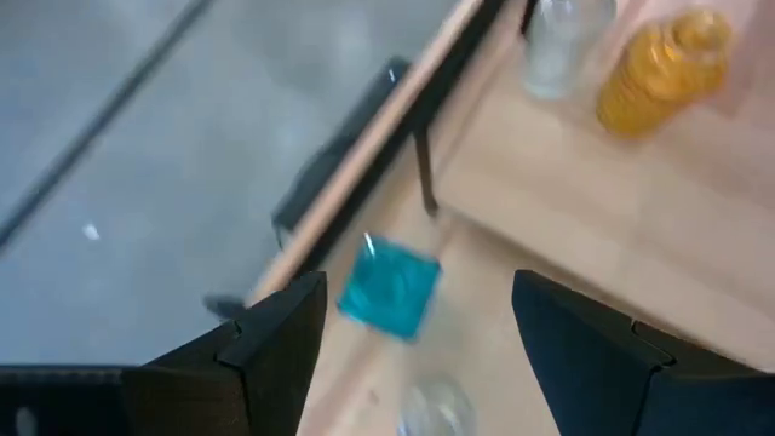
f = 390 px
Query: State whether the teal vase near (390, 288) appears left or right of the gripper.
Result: left
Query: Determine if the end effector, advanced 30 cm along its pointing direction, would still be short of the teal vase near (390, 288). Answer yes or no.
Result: no
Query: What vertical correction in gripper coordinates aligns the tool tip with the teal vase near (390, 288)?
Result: down 10.0 cm
